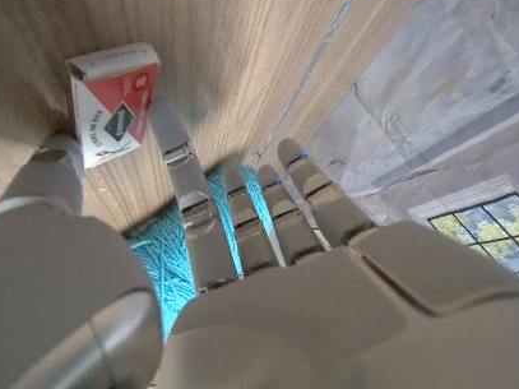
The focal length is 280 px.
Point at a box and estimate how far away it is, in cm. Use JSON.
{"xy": [114, 74], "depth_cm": 11.1}
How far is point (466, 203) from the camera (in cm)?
50.6
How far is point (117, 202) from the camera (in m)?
0.227
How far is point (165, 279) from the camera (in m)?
0.270
